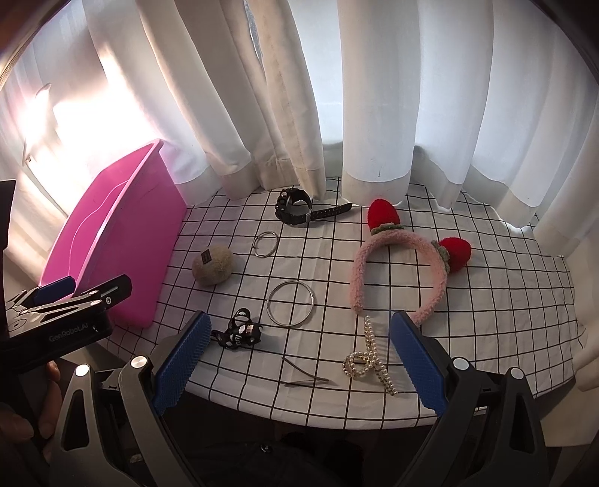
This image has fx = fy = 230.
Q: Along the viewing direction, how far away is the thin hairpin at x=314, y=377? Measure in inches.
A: 10.8 in.
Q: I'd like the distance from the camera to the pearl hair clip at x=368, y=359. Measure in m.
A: 0.263 m.
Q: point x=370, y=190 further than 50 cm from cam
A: Nope.
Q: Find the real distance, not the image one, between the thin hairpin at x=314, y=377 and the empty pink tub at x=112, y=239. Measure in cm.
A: 34.6 cm.
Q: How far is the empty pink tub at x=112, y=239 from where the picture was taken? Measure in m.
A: 0.254 m.
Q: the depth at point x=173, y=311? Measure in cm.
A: 36.1 cm.
